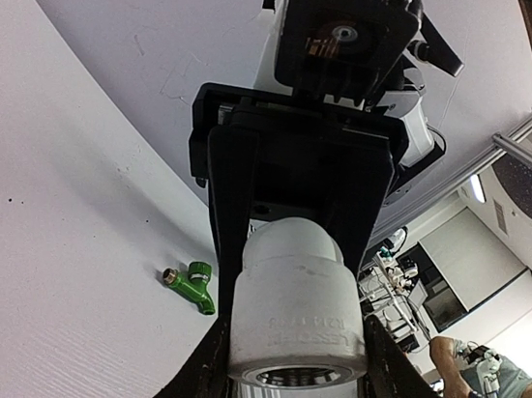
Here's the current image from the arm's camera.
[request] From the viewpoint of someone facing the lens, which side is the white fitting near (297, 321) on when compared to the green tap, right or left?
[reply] Left
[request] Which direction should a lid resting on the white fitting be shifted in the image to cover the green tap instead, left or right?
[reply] Left
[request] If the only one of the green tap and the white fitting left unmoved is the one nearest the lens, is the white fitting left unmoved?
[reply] Yes
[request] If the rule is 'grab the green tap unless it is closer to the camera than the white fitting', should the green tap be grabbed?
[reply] Yes
